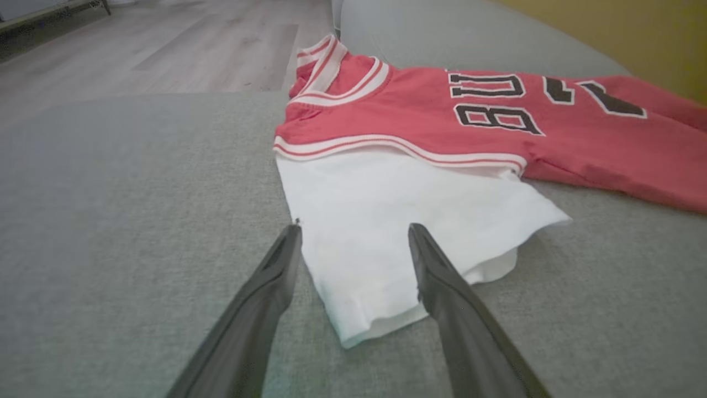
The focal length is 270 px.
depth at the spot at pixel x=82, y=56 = 51.7 in
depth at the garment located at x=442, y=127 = 7.8 in
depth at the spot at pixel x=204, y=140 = 7.7 in
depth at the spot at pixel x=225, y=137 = 7.8 in
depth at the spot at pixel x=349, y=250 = 4.9 in
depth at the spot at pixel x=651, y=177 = 6.3 in
